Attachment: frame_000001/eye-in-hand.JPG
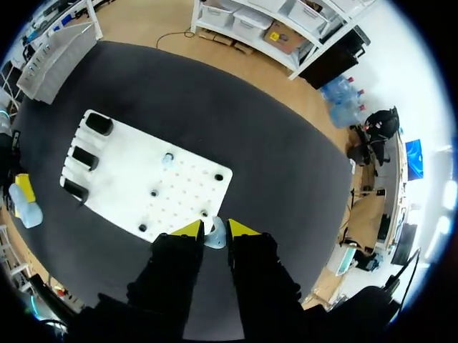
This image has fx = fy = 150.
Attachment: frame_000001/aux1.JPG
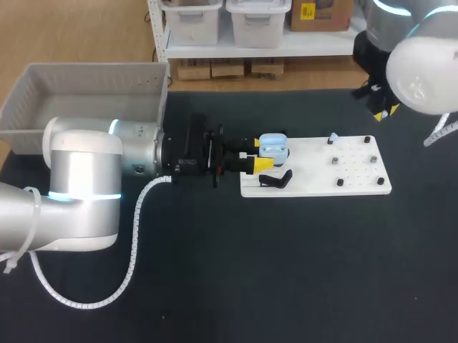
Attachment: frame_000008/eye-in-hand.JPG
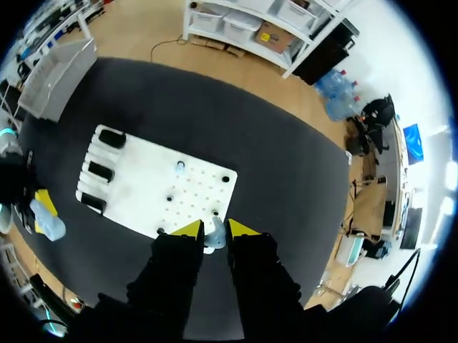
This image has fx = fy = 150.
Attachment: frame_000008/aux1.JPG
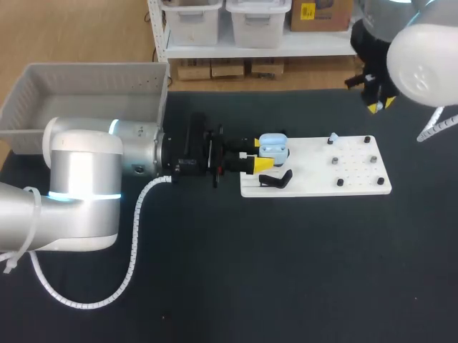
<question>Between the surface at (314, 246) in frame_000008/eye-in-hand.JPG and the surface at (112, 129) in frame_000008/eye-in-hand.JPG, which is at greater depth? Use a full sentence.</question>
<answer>Of the surface at (314, 246) in frame_000008/eye-in-hand.JPG and the surface at (112, 129) in frame_000008/eye-in-hand.JPG, the one sitting further away is the surface at (314, 246) in frame_000008/eye-in-hand.JPG.</answer>
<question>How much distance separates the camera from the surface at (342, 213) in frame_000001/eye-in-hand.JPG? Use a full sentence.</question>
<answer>Looking through the camera, the surface at (342, 213) in frame_000001/eye-in-hand.JPG is about 30.5 centimetres away.</answer>
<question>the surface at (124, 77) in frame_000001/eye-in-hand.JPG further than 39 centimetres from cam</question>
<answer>no</answer>
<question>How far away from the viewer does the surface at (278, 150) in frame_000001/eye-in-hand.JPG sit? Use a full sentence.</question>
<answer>The depth of the surface at (278, 150) in frame_000001/eye-in-hand.JPG is 26.7 centimetres.</answer>
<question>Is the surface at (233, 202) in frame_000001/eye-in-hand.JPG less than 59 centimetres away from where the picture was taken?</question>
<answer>yes</answer>
